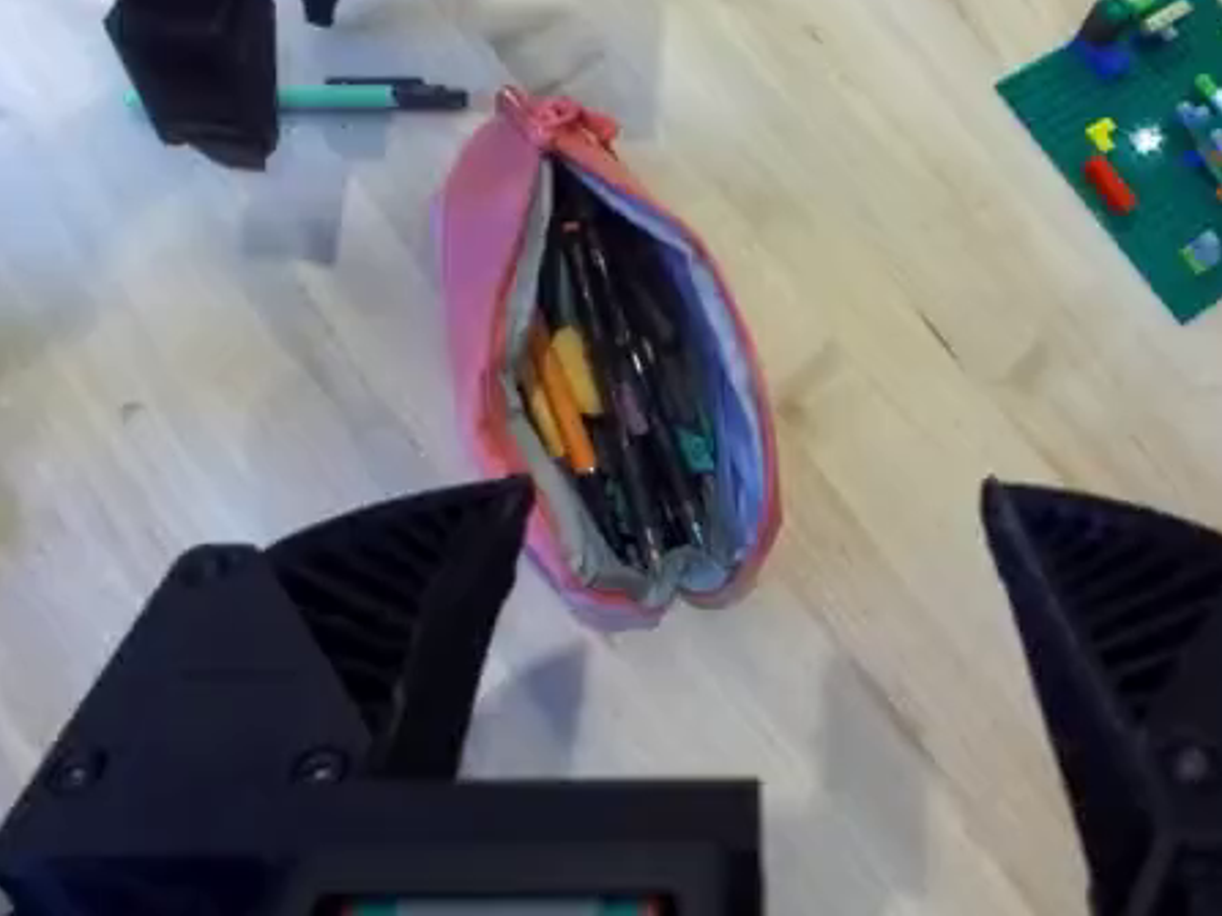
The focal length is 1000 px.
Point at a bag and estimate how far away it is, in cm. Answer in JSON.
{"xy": [537, 168], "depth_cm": 36.8}
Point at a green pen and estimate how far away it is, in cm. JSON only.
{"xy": [348, 94], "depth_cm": 45.6}
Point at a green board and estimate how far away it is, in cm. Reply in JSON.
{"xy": [1059, 97], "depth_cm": 53.7}
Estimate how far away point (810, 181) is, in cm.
49.7
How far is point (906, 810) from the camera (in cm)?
41.8
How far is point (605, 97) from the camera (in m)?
0.49
